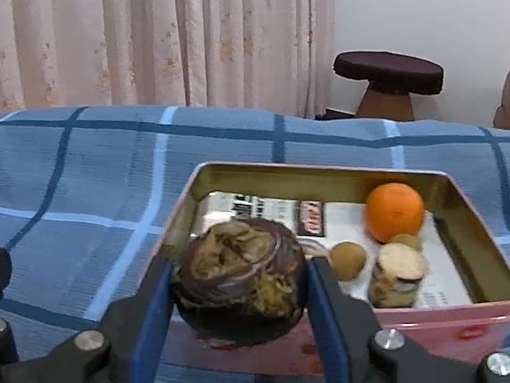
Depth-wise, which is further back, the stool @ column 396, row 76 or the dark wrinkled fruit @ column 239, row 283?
stool

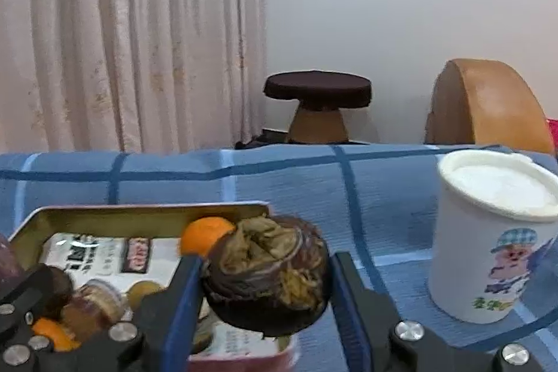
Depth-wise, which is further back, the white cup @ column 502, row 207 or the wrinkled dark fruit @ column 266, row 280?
white cup

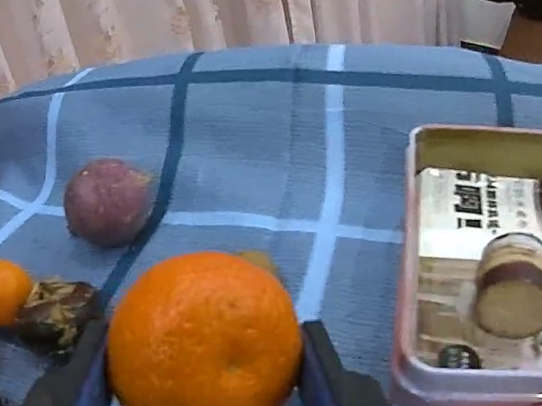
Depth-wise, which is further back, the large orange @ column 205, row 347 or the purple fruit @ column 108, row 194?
purple fruit

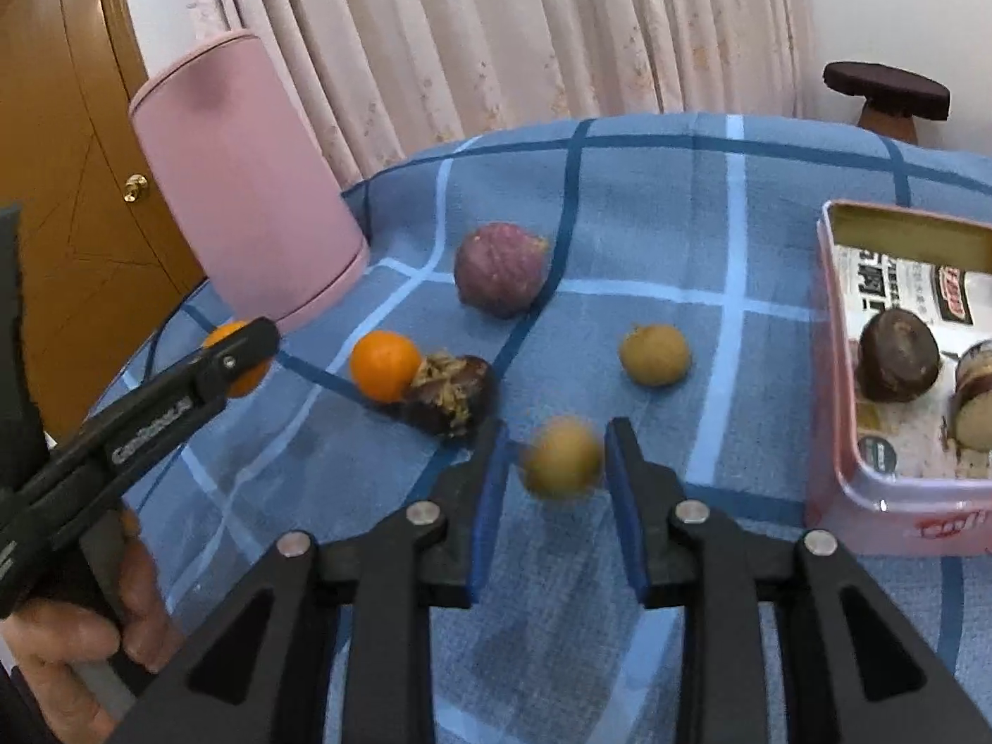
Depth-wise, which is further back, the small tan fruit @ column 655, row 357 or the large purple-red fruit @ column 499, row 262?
large purple-red fruit

